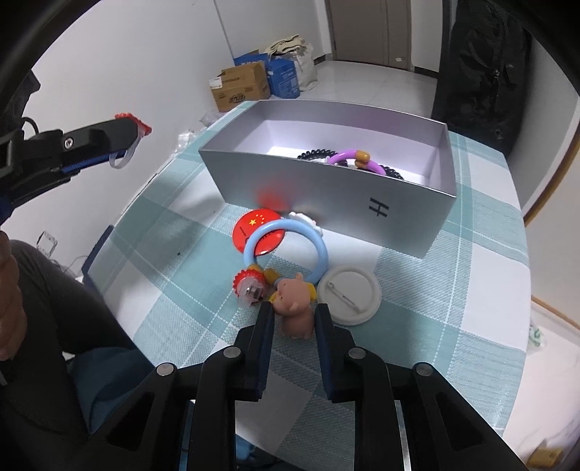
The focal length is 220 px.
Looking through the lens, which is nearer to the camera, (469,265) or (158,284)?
(469,265)

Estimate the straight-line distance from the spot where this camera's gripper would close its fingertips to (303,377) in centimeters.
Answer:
4.0

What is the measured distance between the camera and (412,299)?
0.427ft

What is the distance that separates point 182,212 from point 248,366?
7.38 inches

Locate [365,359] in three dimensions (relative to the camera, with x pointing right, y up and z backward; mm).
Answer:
(26, -40, -73)

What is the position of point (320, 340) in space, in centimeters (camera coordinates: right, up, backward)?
(1.1, -3.9, -9.4)

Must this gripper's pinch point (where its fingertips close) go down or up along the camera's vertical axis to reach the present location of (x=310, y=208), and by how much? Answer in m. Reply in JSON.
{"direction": "up", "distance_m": 0.067}

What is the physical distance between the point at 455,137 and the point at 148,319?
1.321ft

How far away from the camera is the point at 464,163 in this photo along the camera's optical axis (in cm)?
18.6

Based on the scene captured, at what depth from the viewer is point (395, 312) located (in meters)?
0.128

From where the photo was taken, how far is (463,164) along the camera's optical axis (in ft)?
0.608

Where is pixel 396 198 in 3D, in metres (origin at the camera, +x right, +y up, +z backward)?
(0.056, 0.029, -0.112)

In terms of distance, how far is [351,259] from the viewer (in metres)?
0.153

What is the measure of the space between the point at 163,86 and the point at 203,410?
3.945ft

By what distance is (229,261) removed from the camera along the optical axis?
168 mm

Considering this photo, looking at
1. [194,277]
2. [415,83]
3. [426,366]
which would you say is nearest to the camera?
[426,366]

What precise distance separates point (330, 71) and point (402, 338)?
2.183m

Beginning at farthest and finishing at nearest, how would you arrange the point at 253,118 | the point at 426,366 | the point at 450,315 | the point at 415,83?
the point at 415,83 > the point at 253,118 > the point at 450,315 > the point at 426,366

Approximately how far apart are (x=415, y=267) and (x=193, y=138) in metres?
1.107

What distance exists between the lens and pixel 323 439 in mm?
95

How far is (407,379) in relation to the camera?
6.3 centimetres

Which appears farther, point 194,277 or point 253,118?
point 253,118

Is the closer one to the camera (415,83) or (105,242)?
(105,242)

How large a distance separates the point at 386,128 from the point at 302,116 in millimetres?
82

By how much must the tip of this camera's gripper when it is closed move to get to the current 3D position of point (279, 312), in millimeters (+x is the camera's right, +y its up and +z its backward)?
(-9, 5, 17)

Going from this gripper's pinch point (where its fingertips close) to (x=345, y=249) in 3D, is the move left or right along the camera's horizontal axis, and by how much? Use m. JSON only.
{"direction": "right", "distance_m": 0.035}

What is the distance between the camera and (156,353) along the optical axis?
0.441 ft
